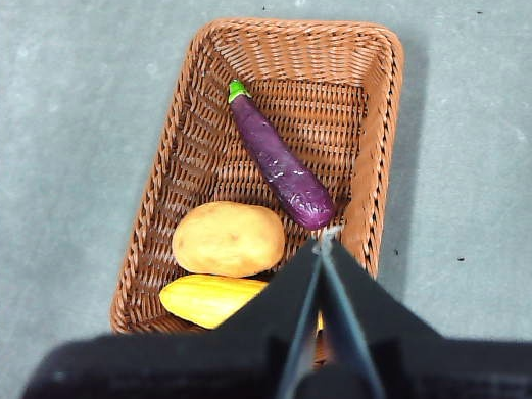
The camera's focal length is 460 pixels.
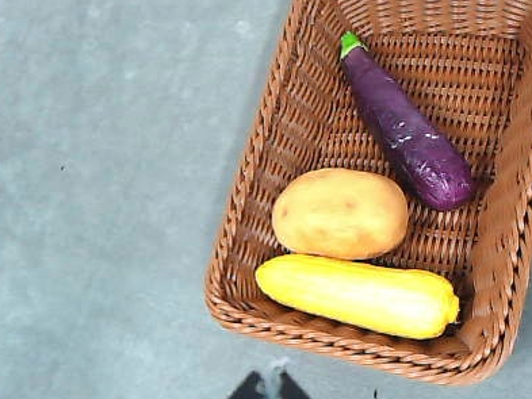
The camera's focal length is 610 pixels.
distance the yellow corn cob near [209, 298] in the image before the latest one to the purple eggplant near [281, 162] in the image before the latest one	11.8 centimetres
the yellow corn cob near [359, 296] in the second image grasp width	4.0 centimetres
